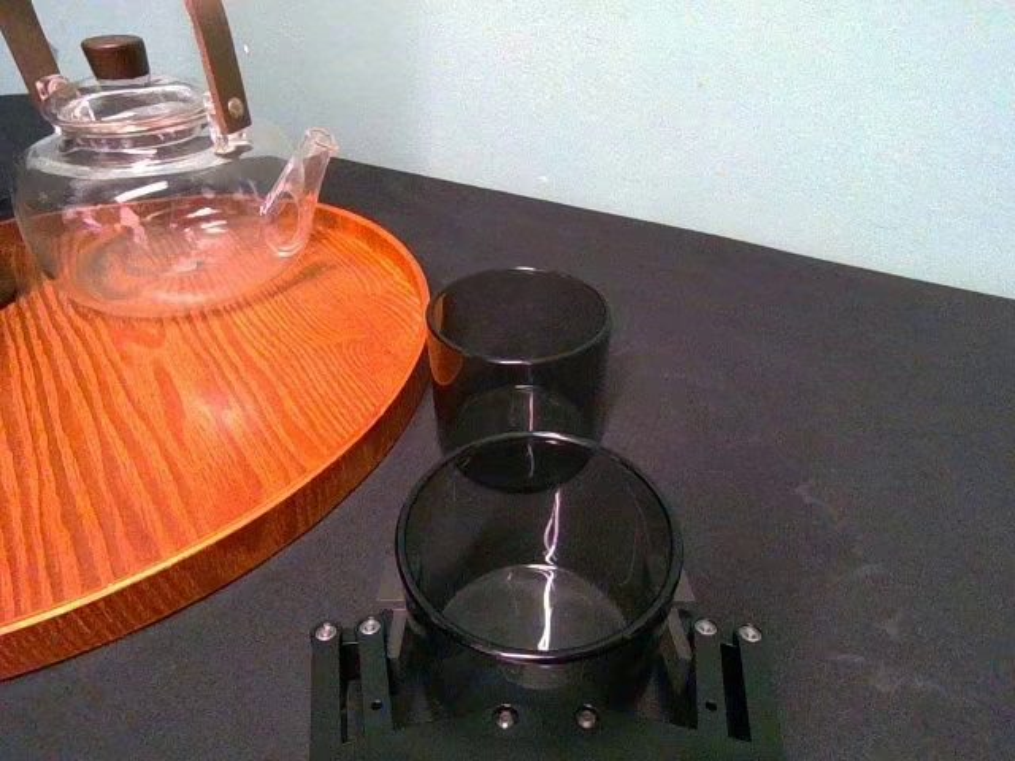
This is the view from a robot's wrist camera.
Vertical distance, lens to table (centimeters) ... 17.0
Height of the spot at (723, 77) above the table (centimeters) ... 9.0
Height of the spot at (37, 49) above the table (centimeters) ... 11.6
